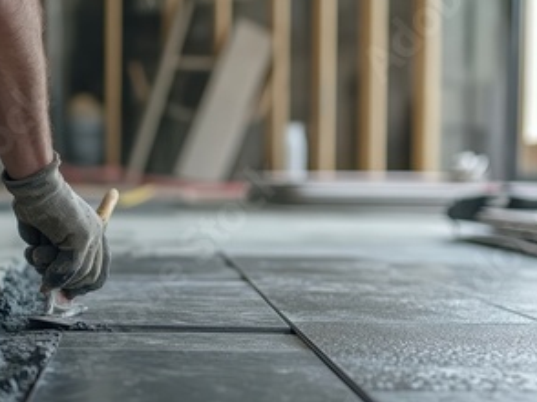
Q: From this vantage point, how far off is the gray floor tile at x=189, y=380? Use feet.
A: Judging by eye, the gray floor tile at x=189, y=380 is 5.5 feet from the camera.
Q: The gray work glove at x=61, y=232 — depth? Use feet.
A: Measured from the camera, the gray work glove at x=61, y=232 is 6.4 feet away.
Q: camera to the spot at pixel x=2, y=119 longer than camera to the spot at pixel x=57, y=304?
A: no
Q: What depth would a depth sensor at the camera report for the spot at pixel x=0, y=117? Use feet.
A: The camera sees the spot at pixel x=0, y=117 at a depth of 6.0 feet.
